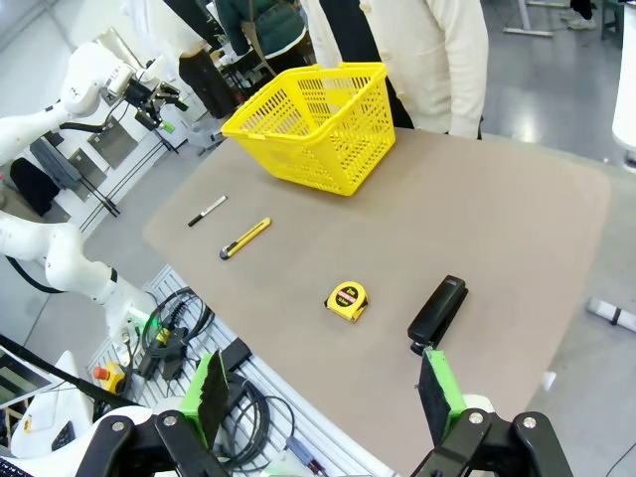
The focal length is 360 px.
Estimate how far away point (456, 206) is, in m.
0.605
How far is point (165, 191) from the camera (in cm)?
354.2
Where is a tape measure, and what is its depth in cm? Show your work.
Pixel: (346, 300)
Endpoints: (340, 315), (358, 283)
Size in pixels = sqrt((358 - 340)^2 + (315 - 283)^2) = 37 px
Physical size ≈ 6.0 cm
Depth = focal length * physical size / size in pixels = 360 * 6.0 / 37 = 58.4 cm
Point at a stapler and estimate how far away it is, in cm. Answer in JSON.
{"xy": [438, 308], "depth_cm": 46.3}
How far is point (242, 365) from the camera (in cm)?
79.3
